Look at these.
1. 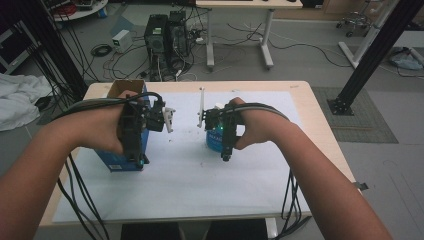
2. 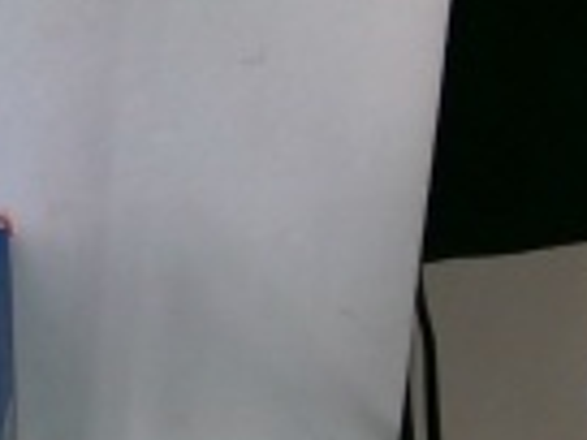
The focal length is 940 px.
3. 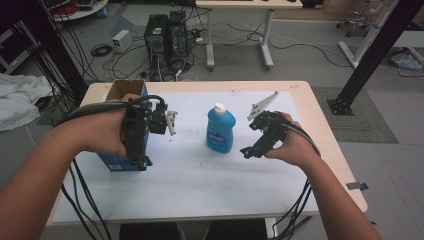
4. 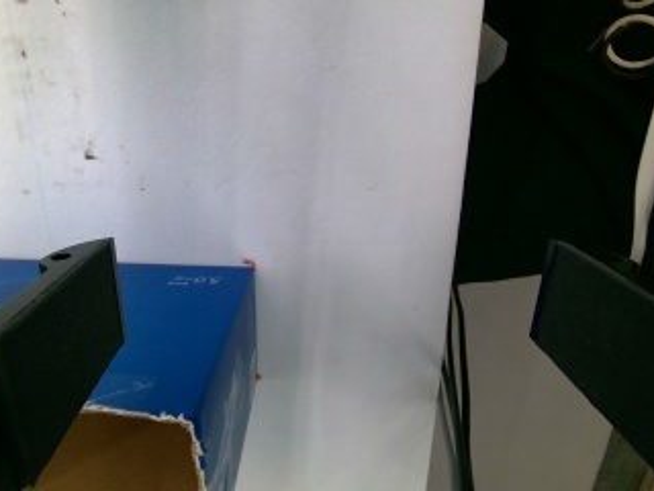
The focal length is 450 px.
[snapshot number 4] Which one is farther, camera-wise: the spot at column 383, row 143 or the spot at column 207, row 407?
spot at column 383, row 143
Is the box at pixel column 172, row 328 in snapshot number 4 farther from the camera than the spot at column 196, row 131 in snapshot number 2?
No.
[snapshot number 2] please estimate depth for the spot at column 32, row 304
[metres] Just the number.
0.324
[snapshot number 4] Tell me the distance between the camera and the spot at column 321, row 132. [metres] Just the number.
0.292
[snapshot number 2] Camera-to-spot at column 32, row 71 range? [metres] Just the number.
0.297
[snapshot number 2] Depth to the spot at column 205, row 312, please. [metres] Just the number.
0.336
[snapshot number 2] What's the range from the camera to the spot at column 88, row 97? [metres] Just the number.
0.303
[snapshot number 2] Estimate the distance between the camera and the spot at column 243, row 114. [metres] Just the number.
0.314
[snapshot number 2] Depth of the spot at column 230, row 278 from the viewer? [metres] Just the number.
0.333
